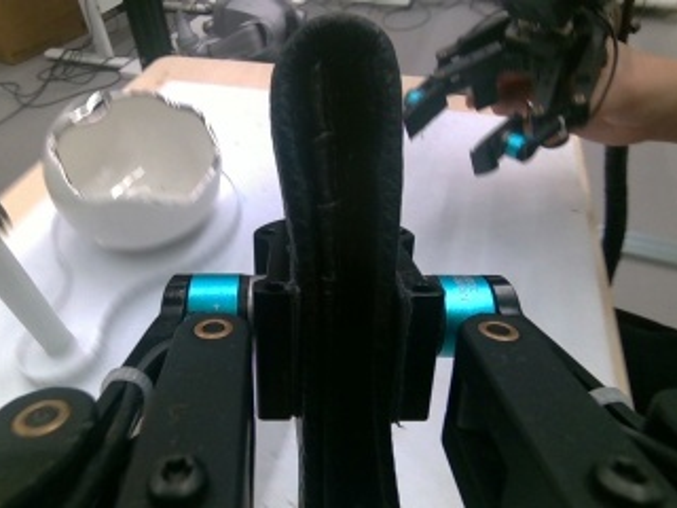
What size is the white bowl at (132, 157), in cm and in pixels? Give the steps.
True size ~ 12.4 cm
Opposite edges: (45, 170), (218, 170)
Size in the image = 218 - 45 = 173 px
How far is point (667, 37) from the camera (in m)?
2.09
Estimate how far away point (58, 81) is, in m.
2.07
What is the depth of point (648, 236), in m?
1.29
